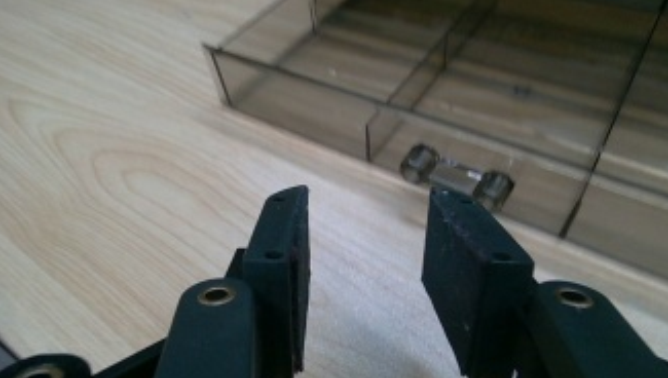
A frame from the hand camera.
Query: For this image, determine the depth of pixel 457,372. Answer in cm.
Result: About 11.6 cm.
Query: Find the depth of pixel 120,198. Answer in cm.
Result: About 17.2 cm.
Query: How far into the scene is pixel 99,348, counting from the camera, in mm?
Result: About 130 mm.
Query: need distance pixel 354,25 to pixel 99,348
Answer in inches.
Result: About 7.7 in.
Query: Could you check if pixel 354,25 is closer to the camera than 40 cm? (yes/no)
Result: Yes.
